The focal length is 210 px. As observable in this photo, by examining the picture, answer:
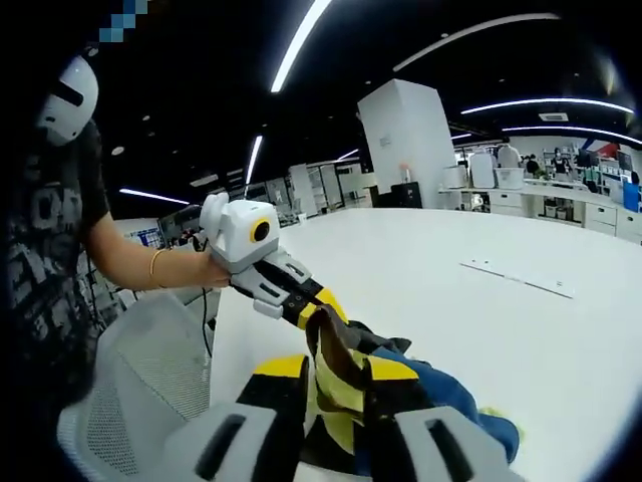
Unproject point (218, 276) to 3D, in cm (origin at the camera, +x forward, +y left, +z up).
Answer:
(22.9, 13.7, -2.1)

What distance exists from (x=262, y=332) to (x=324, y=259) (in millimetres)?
379

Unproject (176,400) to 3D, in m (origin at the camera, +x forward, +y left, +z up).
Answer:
(0.193, 0.227, -0.206)

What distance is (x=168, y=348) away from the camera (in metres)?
0.261

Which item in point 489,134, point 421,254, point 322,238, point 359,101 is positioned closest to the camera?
point 421,254

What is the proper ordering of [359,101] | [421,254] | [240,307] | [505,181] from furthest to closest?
[359,101] → [505,181] → [421,254] → [240,307]

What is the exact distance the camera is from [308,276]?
240mm

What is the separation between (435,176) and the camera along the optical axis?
93.35 inches

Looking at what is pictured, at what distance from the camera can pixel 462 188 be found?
1979 mm

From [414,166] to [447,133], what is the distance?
3.147ft

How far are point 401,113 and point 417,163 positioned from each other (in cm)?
72.5

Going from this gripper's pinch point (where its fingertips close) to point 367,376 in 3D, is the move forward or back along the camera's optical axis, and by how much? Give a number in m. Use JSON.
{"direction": "back", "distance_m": 0.037}

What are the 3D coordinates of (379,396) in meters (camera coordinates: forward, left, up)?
(0.071, -0.019, -0.055)

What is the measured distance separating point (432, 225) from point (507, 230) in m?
0.327

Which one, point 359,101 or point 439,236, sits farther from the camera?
point 359,101

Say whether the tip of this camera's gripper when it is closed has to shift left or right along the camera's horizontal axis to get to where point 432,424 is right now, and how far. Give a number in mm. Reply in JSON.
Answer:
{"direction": "right", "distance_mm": 22}

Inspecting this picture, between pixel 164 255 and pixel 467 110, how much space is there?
208.02 inches

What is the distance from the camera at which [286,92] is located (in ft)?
7.641

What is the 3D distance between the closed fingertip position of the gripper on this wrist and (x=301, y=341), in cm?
22.5

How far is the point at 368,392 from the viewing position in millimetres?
78

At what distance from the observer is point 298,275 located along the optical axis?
9.25 inches

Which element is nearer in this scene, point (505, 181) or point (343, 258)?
point (343, 258)

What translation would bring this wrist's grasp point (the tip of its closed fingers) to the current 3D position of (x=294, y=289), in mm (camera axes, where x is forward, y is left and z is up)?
(99, 52, 22)

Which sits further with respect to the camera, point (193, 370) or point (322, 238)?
point (322, 238)

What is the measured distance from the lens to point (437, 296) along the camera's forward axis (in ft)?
1.161

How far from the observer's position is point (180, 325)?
33.0cm

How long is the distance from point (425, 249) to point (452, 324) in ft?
1.160
